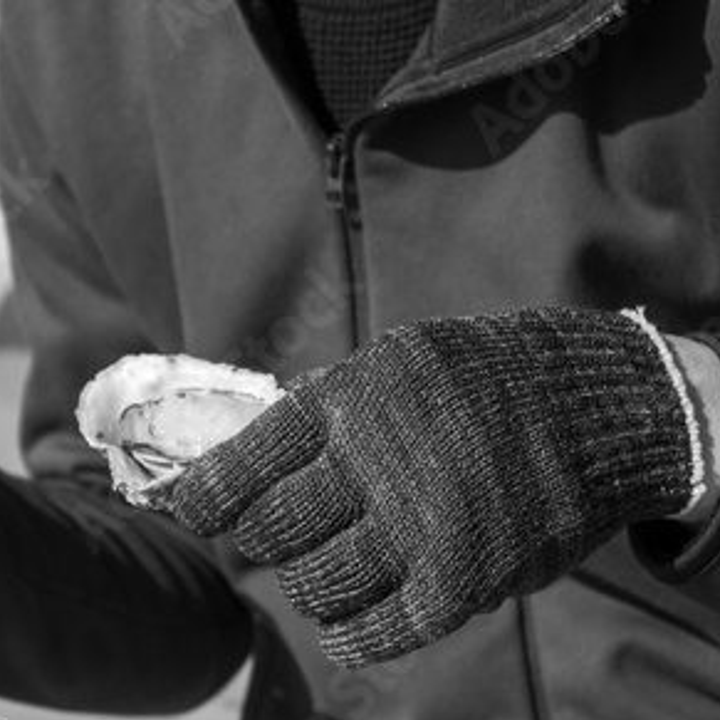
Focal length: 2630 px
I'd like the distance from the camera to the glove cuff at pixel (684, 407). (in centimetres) 97.7 centimetres
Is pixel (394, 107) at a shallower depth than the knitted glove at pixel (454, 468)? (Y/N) N
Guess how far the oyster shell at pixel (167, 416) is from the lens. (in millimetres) 1014 millimetres
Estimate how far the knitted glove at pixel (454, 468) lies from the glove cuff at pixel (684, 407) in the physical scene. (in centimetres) 10.5 centimetres
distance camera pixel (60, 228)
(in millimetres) 1286 millimetres
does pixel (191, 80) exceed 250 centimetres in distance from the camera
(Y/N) N
